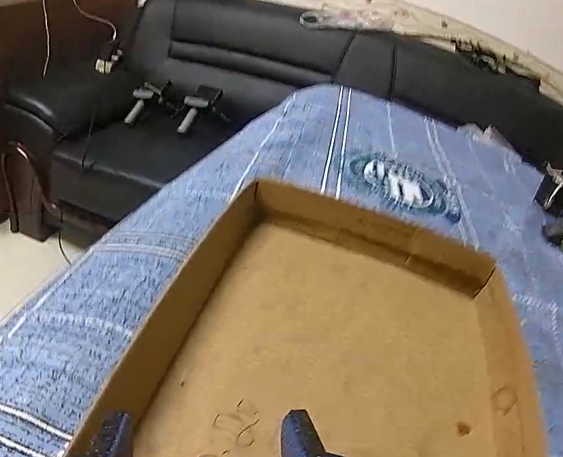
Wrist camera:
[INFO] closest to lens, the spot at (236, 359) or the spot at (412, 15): The spot at (236, 359).
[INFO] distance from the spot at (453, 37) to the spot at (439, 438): 156 cm.
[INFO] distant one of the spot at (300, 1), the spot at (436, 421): The spot at (300, 1).
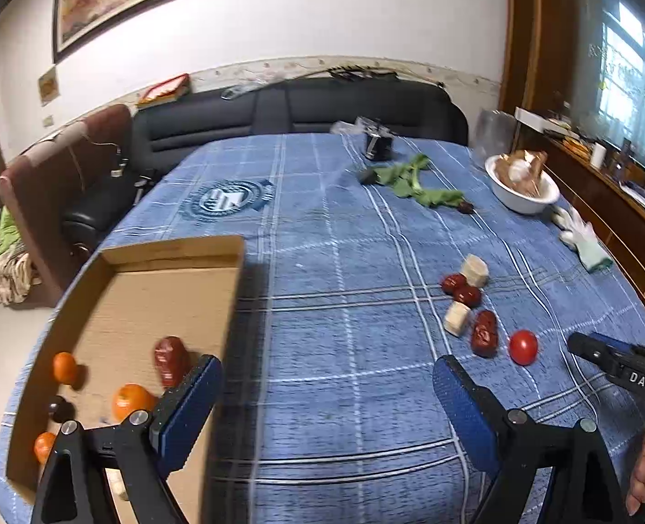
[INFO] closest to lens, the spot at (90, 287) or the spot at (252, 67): The spot at (90, 287).
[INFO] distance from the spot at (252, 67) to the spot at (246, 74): 5 cm.
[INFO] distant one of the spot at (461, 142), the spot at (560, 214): The spot at (461, 142).
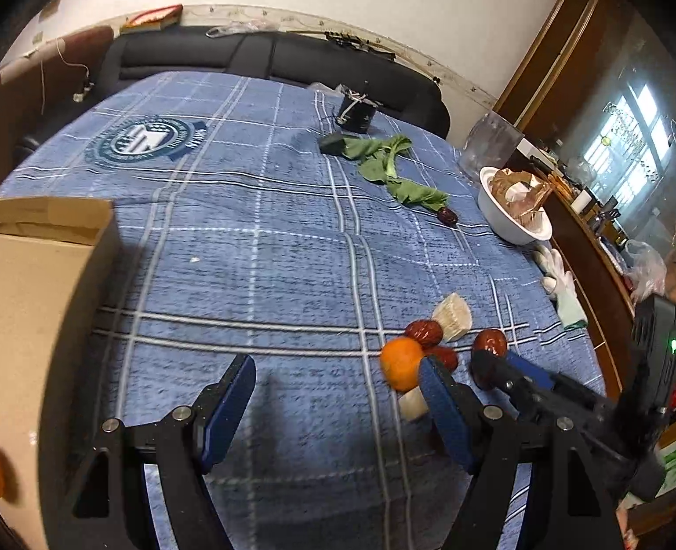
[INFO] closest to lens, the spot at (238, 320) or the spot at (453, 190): The spot at (238, 320).
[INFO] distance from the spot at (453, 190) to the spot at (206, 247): 36 cm.
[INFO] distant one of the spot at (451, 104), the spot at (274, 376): The spot at (451, 104).
